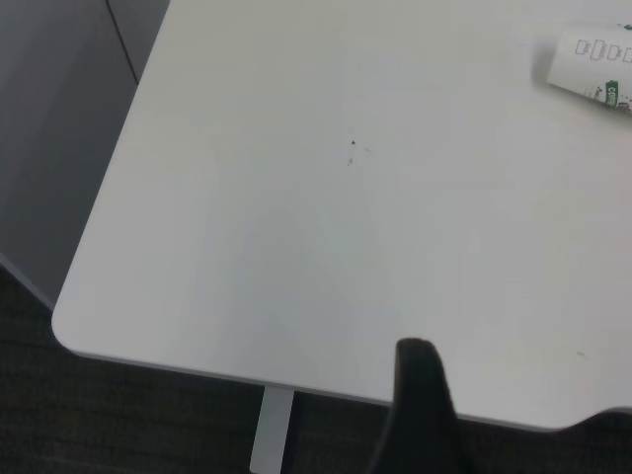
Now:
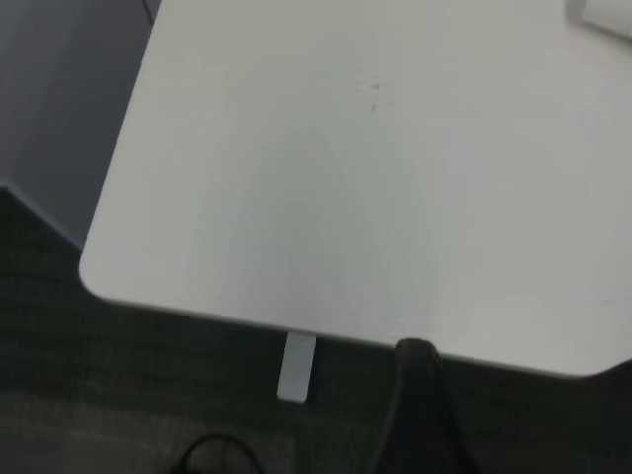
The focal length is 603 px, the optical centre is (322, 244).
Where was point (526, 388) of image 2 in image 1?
[508, 457]
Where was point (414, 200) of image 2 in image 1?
[391, 249]
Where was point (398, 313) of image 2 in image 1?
[377, 361]
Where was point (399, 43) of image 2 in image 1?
[374, 102]
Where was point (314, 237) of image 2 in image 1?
[292, 285]
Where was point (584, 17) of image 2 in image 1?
[549, 80]
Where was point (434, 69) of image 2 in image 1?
[408, 126]
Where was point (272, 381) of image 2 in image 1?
[244, 454]
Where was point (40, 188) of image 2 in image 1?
[14, 246]
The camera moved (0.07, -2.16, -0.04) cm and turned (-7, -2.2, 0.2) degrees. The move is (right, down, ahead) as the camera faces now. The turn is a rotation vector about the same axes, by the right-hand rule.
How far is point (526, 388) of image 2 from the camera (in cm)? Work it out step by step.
Same point in image 1: (508, 457)
Lens distortion: small
Corrected for the turn = (508, 457) rotated by (7, 2.2, -0.2) degrees = (527, 379)
Parallax in y = 379 − 388 = -9 px, too small to triangulate
Depth ≈ 126.1 cm
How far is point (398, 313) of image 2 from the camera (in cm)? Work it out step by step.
Same point in image 1: (377, 361)
Lens distortion: small
Corrected for the turn = (377, 361) rotated by (7, 2.2, -0.2) degrees = (400, 286)
Parallax in y = 286 − 313 = -27 px
Pixels from centre = 286 − 244 = 42 px
Depth = (focal length × move down − pixels from centre × move ahead) / parallax = (603 × (-2.16) − 42 × (-0.04)) / (-27) = (-1302.48 − (-1.68)) / (-27) = -1300.8 / (-27) = 48.2 cm
